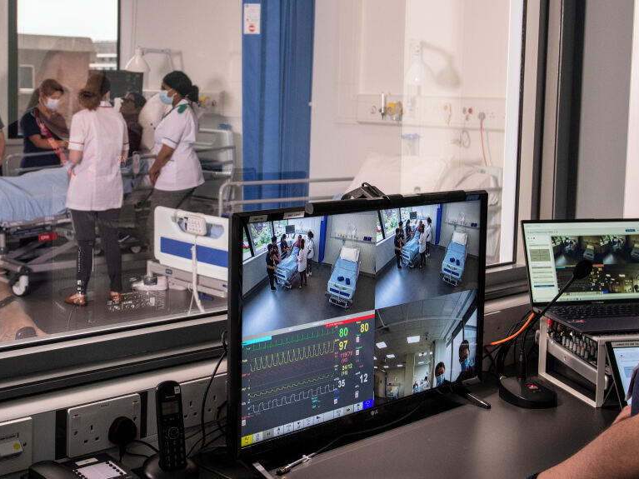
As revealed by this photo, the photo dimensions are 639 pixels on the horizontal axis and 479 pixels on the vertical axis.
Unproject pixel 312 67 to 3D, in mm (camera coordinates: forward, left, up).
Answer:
(3741, 32, 769)

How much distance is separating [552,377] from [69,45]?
76.1 inches

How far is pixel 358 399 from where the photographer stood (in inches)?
64.1

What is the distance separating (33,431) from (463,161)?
249cm

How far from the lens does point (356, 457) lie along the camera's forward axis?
62.0 inches

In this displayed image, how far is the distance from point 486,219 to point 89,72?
5.69 feet

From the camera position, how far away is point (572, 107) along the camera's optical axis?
2.85 metres

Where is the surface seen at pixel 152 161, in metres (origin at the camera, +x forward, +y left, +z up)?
(3.18, 0.64, 0.30)

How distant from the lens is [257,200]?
135 inches

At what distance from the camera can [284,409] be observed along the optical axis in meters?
1.50

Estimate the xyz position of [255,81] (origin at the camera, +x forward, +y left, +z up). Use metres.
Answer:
(3.41, 0.26, 0.65)

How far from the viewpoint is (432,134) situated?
3.84m

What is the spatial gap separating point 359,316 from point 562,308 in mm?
840

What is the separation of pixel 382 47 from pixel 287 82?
23.6 inches

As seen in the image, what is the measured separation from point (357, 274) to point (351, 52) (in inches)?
99.3

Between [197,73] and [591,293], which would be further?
[197,73]

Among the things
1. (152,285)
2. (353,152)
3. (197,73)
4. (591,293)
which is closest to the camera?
(591,293)

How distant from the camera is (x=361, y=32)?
3895mm

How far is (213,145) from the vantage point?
3342 mm

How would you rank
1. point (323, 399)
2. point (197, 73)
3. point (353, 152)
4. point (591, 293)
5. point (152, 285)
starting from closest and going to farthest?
1. point (323, 399)
2. point (591, 293)
3. point (152, 285)
4. point (197, 73)
5. point (353, 152)

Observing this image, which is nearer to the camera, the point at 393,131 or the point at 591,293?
the point at 591,293

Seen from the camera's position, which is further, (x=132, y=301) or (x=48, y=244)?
(x=48, y=244)

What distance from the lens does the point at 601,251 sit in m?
2.31
